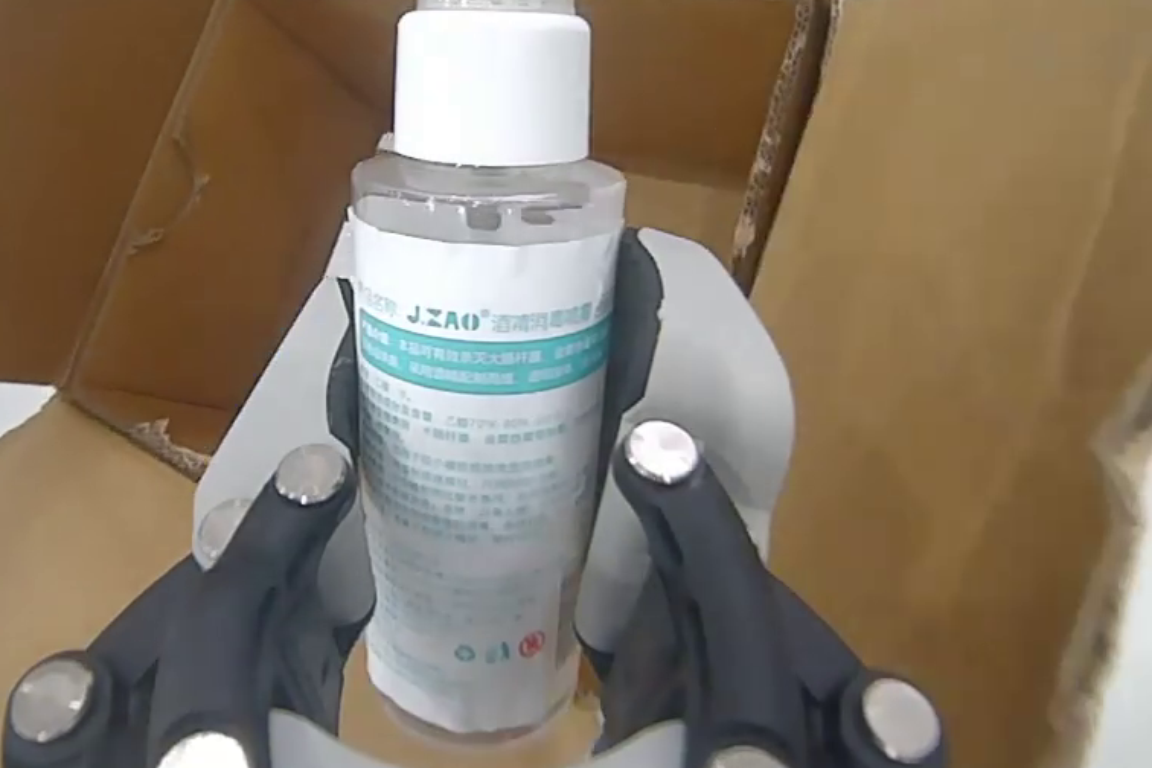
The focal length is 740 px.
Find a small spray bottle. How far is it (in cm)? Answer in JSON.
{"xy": [483, 226], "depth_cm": 9.2}
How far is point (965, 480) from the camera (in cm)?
13.4
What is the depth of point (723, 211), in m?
0.391
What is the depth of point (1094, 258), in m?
0.124
